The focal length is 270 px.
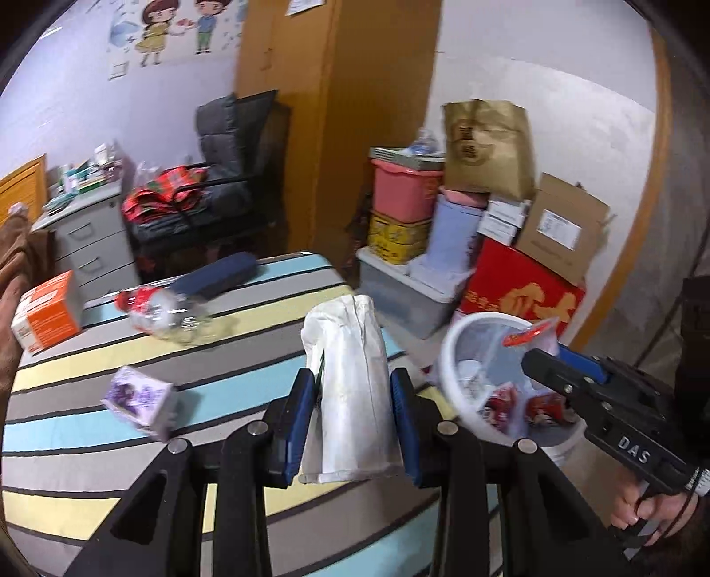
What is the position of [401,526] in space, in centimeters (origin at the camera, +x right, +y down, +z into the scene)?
(4.0, 17.5, 16.3)

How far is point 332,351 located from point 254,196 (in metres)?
0.872

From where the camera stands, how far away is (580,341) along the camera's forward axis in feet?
2.518

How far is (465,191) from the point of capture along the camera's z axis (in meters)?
0.798

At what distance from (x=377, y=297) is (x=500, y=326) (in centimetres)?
76.3

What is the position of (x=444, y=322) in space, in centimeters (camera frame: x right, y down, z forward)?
(36.7, 6.6, 102.8)

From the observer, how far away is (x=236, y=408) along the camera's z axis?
23.3 cm

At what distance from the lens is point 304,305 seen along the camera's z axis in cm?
36.6

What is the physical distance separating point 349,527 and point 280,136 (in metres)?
1.052

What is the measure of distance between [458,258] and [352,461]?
936 mm

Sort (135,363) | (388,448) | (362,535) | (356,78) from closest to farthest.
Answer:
1. (388,448)
2. (362,535)
3. (135,363)
4. (356,78)

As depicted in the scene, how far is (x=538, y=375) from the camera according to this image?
0.132 m

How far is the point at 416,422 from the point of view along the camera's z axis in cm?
8.0

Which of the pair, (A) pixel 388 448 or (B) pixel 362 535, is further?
(B) pixel 362 535

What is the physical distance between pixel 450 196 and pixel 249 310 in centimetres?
77.7

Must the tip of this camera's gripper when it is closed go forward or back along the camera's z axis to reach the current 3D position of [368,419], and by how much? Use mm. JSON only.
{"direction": "back", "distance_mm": 39}

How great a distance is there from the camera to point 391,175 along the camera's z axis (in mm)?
848

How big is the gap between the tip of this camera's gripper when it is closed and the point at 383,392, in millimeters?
35

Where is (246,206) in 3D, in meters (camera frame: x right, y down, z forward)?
(-0.346, -0.332, 0.820)

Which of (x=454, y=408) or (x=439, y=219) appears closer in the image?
(x=454, y=408)

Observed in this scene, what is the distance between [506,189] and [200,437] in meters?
0.868

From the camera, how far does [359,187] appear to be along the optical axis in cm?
94.3

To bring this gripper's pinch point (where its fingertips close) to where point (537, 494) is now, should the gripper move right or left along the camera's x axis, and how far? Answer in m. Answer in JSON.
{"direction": "right", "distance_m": 0.047}

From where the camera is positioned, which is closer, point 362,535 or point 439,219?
point 362,535

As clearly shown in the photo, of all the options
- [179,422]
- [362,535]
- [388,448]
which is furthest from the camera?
[179,422]

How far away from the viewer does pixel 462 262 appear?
3.005 feet

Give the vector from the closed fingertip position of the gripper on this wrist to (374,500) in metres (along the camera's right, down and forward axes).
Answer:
(0.020, 0.123, 0.050)
